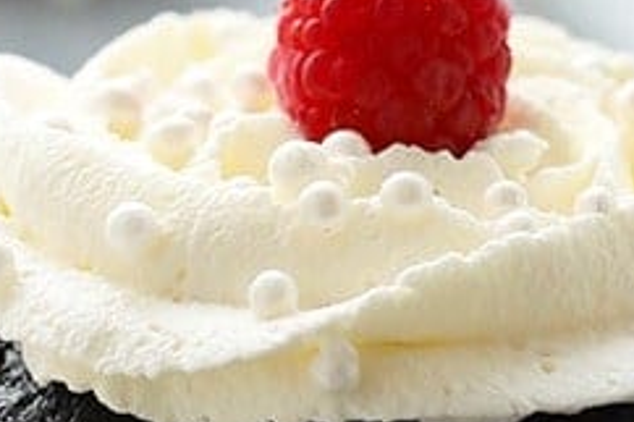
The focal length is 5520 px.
[INFO] direct distance the frosting piped rosette at (365, 242)–the red raspberry at (396, 38) (cm): 1.8
[INFO] the frosting piped rosette at (365, 242) camera range (cm): 40.7
[INFO] point (514, 344) camera depth (cm): 40.8
[INFO] camera range to the red raspberry at (396, 38) (cm): 41.6
[INFO] point (410, 289) distance to camera (cm): 40.1
